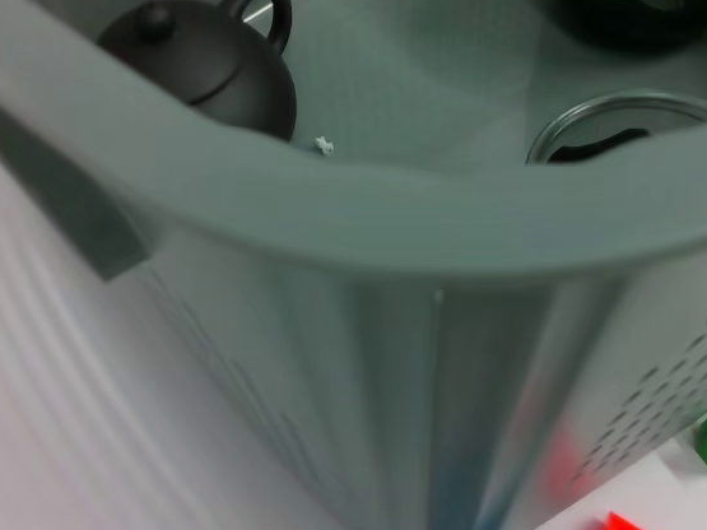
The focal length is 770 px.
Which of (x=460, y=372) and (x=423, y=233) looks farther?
(x=460, y=372)

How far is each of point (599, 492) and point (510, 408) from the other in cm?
15.2

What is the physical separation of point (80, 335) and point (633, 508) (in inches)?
7.50

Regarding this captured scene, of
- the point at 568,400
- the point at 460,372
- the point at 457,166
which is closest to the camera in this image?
the point at 460,372

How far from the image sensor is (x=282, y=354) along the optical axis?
0.360ft

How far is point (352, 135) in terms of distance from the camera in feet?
1.024

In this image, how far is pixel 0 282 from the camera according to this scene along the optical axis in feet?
0.942

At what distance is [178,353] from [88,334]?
0.034 meters

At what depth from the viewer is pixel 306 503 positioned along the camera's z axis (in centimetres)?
24.0

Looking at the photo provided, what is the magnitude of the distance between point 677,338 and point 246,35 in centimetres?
21.5

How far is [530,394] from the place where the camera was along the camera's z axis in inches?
4.02

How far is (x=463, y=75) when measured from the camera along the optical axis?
325 mm

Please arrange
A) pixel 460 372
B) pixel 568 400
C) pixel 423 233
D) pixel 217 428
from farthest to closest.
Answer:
pixel 217 428, pixel 568 400, pixel 460 372, pixel 423 233

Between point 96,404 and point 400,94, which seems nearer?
point 96,404

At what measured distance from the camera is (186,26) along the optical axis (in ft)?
0.905

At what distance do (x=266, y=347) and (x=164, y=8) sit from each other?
0.195 m

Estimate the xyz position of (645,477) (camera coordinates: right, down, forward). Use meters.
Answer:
(0.089, 0.065, 0.239)

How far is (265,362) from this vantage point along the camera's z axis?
0.121 meters

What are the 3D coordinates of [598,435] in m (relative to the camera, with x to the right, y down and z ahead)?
(0.048, 0.033, 0.152)

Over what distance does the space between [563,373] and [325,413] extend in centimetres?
4.0

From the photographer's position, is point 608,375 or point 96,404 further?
point 96,404

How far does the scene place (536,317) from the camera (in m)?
0.080

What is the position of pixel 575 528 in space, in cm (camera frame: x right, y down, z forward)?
(6.6, 7.8, 23.2)
